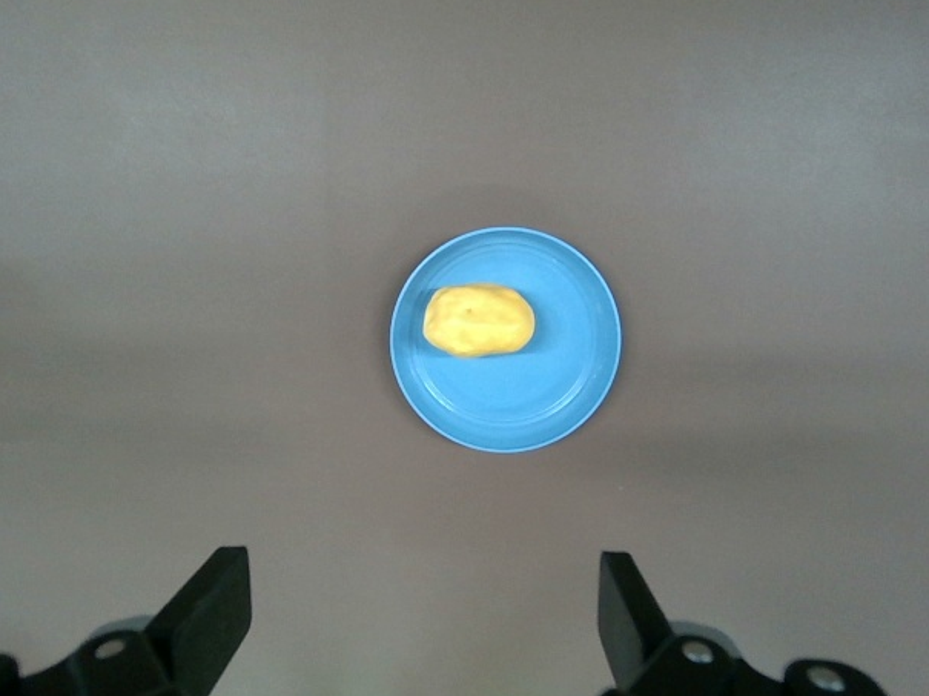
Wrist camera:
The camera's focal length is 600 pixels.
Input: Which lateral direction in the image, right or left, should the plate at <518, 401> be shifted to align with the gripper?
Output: Left.
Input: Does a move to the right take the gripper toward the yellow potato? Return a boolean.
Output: True
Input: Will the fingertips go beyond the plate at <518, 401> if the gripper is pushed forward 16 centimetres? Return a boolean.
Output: False
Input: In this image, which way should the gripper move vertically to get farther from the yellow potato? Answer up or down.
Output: Down.
